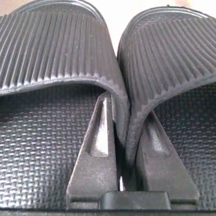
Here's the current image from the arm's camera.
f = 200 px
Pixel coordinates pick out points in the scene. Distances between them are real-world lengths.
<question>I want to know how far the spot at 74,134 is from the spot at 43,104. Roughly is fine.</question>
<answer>28 millimeters.</answer>
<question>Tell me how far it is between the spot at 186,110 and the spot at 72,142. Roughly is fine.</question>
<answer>72 millimeters.</answer>
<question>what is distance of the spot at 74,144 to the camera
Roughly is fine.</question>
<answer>107 millimeters.</answer>
